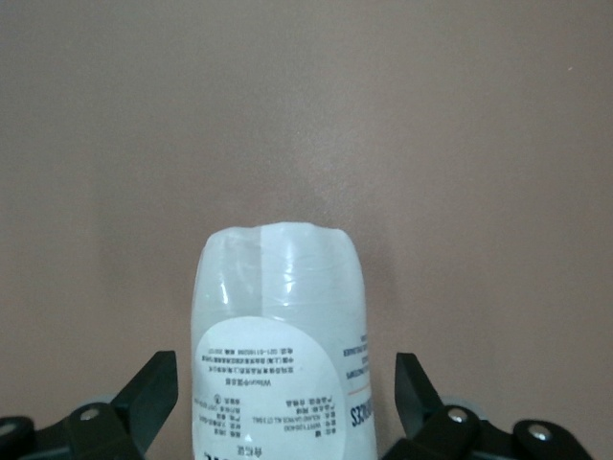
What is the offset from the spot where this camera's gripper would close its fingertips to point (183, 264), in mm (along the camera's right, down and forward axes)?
(-61, -45, 44)

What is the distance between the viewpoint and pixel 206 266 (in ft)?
0.48

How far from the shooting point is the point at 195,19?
0.777 feet

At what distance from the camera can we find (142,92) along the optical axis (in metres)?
0.23

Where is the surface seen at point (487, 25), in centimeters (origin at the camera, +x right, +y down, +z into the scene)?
(11.4, -13.4, 23.5)

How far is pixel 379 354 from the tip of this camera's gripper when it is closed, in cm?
6.0

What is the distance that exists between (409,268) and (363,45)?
0.14 metres

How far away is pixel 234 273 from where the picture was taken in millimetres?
139

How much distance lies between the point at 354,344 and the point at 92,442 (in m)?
0.09

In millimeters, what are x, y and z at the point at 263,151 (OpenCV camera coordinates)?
(-27, -49, 220)

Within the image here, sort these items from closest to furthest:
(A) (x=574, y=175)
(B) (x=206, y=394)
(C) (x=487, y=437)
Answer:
(C) (x=487, y=437), (B) (x=206, y=394), (A) (x=574, y=175)

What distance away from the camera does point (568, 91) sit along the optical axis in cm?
22.7

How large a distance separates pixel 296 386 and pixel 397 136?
0.16m

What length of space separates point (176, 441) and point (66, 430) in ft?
0.35

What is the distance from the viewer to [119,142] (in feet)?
0.73

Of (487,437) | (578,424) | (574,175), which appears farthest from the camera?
(574,175)

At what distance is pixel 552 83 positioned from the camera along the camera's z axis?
0.748 ft

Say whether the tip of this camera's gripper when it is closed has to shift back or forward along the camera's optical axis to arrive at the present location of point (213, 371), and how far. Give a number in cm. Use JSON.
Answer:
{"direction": "back", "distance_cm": 3.0}

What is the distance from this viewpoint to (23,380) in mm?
197

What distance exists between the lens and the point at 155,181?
8.55 inches

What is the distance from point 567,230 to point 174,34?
267mm

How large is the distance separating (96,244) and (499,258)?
22.9cm

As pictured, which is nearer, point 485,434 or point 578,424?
point 485,434

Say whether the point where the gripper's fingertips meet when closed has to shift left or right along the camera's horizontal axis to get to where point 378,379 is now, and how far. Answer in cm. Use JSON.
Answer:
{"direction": "right", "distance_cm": 4.7}

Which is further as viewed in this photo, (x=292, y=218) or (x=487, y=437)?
(x=292, y=218)

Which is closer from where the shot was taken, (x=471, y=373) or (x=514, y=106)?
(x=471, y=373)

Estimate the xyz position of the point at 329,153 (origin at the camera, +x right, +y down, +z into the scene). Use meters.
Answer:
(0.012, -0.048, 0.220)
